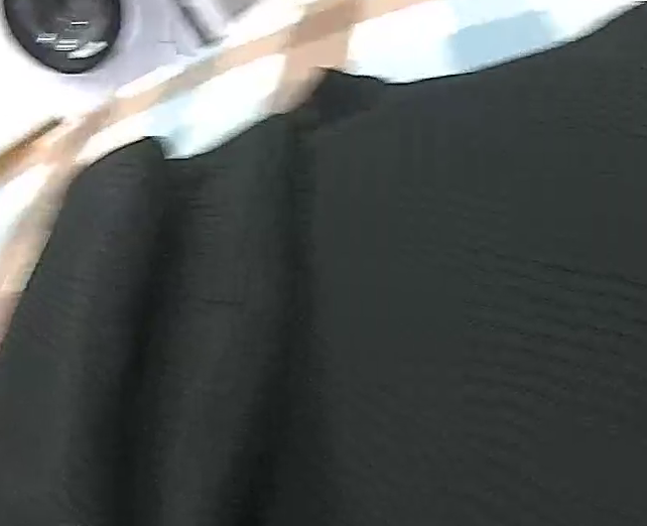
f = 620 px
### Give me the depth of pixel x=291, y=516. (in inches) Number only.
7.0

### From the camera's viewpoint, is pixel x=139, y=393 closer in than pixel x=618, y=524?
Nope.

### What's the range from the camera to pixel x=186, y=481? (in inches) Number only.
7.6

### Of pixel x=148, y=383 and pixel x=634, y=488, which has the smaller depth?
pixel x=634, y=488

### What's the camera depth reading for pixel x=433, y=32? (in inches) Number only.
16.0

